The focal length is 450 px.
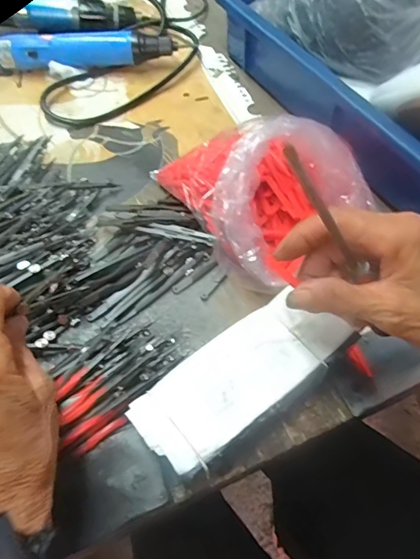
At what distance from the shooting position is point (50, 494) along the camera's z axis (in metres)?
0.226

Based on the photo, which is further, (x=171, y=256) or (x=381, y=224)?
(x=171, y=256)

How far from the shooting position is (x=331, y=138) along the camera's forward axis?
350 millimetres

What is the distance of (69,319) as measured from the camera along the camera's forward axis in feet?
1.161

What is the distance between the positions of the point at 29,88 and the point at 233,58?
240 millimetres

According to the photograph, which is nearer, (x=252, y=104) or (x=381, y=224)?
(x=381, y=224)

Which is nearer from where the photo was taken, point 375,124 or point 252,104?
point 375,124

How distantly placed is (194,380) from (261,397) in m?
0.045

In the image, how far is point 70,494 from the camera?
0.927 ft

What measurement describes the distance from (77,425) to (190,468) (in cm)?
8.3

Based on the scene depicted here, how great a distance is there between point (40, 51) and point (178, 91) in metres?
0.155

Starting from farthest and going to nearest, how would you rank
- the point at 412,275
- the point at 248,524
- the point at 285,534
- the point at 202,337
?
the point at 248,524 → the point at 285,534 → the point at 202,337 → the point at 412,275

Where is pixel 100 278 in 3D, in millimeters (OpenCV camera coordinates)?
(-89, -1, 361)

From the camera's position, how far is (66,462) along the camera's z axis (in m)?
0.287

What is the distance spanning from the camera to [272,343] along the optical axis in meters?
0.305

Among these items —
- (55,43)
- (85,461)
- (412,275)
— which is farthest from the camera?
(55,43)

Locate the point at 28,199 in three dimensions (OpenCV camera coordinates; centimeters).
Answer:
(-15.2, -6.7, 37.5)

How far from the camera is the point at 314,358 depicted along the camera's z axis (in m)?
0.299

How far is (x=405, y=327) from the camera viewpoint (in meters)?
0.234

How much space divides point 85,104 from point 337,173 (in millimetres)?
294

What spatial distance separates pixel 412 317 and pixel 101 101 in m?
0.409

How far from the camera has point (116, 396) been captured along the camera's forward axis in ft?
0.986

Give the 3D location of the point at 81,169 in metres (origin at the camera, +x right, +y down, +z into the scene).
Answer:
(-0.129, -0.110, 0.448)
